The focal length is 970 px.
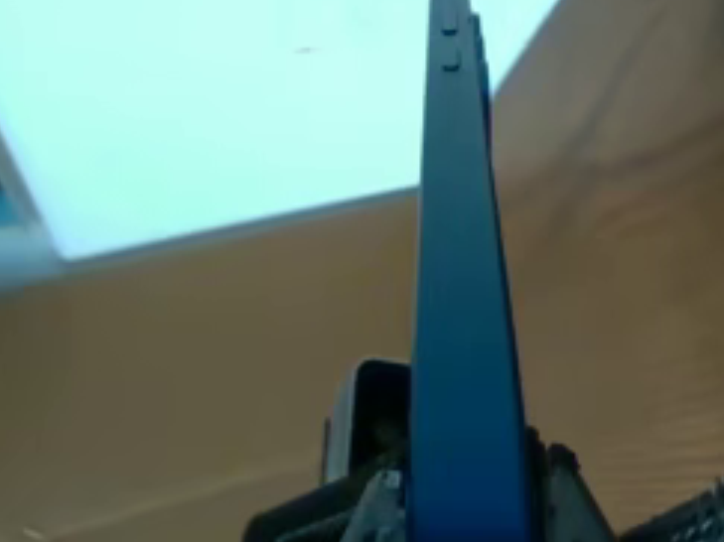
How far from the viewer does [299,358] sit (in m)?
0.907

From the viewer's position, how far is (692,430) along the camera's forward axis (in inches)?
22.24

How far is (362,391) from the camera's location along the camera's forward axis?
29.1 centimetres

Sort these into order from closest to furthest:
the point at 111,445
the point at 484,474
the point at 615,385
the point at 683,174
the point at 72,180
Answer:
the point at 484,474, the point at 683,174, the point at 615,385, the point at 72,180, the point at 111,445

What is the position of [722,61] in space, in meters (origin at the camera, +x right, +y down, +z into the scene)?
(0.174, -0.101, 0.448)

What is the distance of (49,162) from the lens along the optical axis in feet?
2.273

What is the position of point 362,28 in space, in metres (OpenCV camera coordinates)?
(0.001, -0.146, 0.576)

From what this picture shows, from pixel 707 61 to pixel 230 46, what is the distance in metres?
0.271

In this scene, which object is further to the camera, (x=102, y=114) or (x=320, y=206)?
(x=320, y=206)

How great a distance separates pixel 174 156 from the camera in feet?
2.373

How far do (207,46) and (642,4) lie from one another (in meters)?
0.248

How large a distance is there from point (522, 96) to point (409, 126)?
0.364 feet

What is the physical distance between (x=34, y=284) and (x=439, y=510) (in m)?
0.879

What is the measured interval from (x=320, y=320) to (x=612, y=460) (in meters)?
0.328

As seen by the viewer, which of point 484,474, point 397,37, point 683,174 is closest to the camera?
point 484,474

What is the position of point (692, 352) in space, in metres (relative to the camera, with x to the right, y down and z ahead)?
(0.189, 0.047, 0.543)

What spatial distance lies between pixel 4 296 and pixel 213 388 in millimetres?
205

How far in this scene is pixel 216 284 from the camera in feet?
3.003

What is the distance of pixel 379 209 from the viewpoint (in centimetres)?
93.4

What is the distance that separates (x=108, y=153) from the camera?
0.700m

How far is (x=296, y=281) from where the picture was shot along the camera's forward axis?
0.919 meters

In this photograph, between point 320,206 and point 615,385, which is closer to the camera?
point 615,385

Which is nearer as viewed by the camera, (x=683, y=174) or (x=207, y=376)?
(x=683, y=174)
